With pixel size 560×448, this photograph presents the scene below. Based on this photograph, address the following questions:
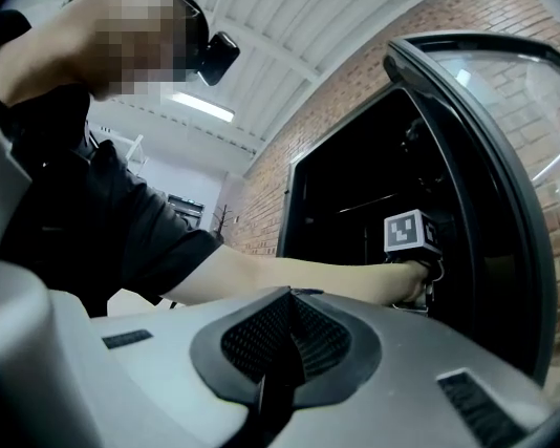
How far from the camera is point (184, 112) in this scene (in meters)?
2.01

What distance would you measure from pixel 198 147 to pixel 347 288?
314.4cm

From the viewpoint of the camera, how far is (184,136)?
2.36 meters

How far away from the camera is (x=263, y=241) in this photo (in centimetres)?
140.3

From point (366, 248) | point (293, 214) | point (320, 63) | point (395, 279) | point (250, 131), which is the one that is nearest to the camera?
point (395, 279)

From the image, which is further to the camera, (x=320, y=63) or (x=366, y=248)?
(x=320, y=63)

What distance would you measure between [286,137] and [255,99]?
2.991ft

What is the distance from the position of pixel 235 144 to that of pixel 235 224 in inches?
59.15

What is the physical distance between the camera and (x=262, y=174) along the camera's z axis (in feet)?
6.37

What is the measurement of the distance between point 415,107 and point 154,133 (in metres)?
3.47

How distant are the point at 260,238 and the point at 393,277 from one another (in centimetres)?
133.9

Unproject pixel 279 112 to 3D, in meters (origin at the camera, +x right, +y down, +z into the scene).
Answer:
(-0.027, -1.570, 1.924)

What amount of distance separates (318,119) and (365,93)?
45.4 cm

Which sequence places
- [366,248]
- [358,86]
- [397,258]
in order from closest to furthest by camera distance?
[397,258] < [366,248] < [358,86]

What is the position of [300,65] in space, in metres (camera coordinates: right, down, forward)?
(0.192, -1.683, 1.201)

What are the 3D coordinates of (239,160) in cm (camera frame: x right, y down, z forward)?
(-77.5, -119.6, 279.6)

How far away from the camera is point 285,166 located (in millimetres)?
1388

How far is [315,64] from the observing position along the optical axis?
1240 mm

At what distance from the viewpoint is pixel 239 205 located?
8.544 feet

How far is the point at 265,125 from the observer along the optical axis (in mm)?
2198

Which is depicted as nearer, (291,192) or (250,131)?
(291,192)

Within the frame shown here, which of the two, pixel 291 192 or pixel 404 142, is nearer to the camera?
pixel 404 142

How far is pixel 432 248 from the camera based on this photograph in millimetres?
179
